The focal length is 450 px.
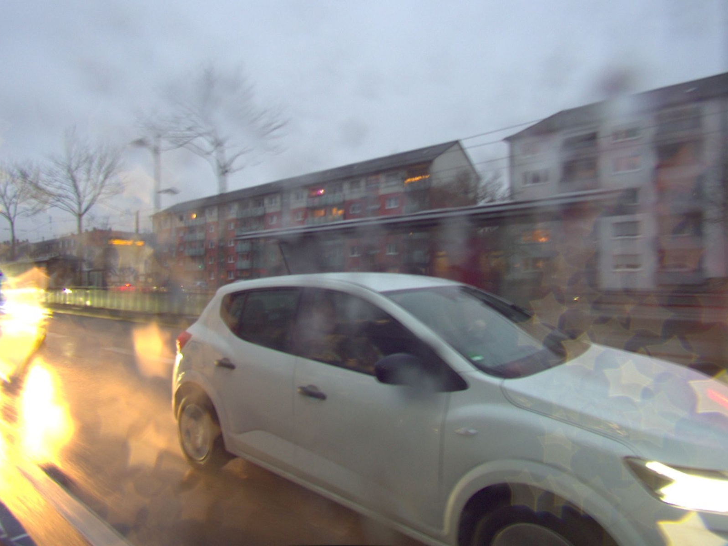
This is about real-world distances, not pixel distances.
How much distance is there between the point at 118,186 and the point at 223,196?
12.9 m

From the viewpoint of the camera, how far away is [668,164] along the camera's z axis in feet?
119

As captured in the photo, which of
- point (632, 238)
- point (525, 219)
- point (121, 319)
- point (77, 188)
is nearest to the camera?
point (525, 219)

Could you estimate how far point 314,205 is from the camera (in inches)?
2382

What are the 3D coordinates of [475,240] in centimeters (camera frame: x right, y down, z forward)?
(210, -59, 875)

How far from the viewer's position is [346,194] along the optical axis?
57231mm

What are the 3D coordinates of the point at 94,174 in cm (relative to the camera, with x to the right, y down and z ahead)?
(-1503, -535, 2459)

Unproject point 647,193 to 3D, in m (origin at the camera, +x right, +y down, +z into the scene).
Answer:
(22.58, -6.22, 37.38)

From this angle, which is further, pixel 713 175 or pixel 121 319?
pixel 713 175

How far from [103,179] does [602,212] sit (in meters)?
23.8

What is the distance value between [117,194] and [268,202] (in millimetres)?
44102

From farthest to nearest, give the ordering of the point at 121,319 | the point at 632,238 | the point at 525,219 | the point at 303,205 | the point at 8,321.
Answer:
the point at 303,205 → the point at 632,238 → the point at 121,319 → the point at 8,321 → the point at 525,219

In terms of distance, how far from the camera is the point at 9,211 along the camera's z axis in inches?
1234

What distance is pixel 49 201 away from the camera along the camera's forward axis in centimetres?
2111

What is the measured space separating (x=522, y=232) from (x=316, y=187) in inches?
2151

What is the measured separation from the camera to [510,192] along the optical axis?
145ft

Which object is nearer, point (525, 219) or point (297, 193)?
point (525, 219)

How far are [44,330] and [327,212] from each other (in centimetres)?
4958

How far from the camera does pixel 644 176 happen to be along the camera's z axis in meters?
37.5

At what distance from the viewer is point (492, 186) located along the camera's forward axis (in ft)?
135

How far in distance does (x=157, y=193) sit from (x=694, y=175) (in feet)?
123

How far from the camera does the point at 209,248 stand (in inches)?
3028
